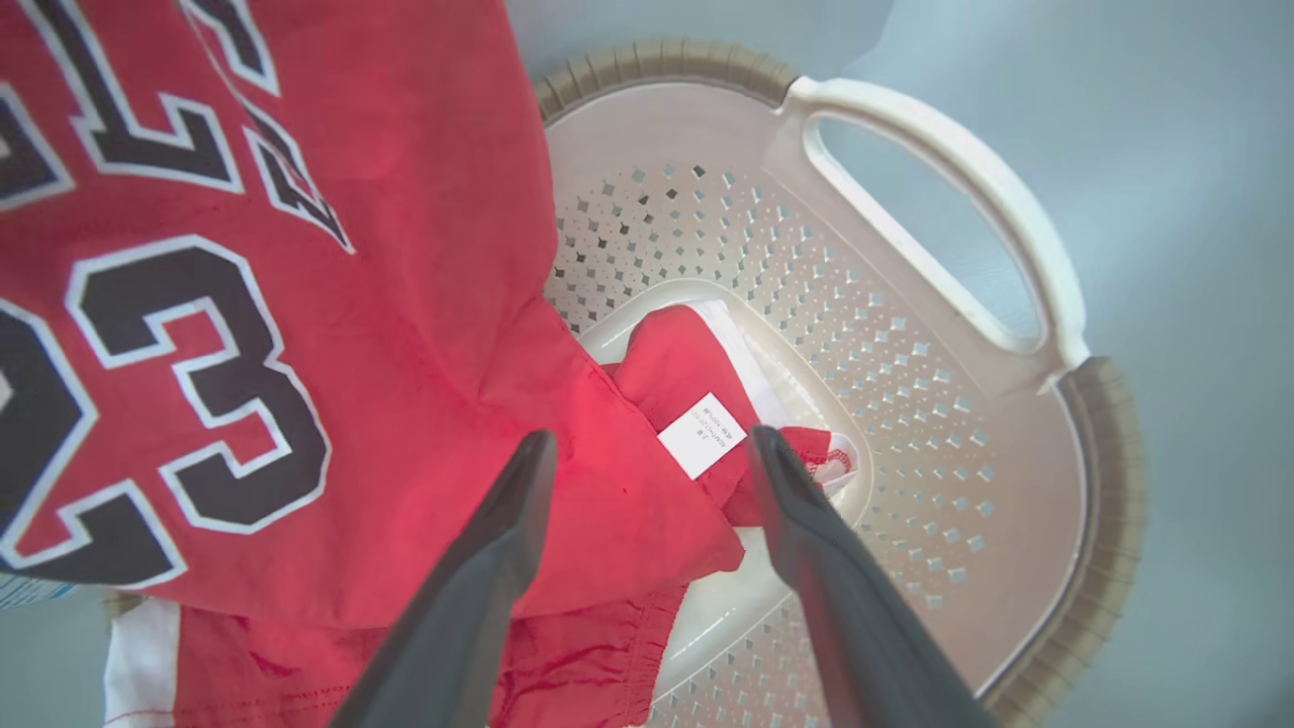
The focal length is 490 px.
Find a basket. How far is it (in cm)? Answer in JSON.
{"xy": [991, 547], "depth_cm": 14.8}
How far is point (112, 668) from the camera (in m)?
0.123
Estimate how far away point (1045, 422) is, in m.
0.130
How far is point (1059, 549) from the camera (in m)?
0.123
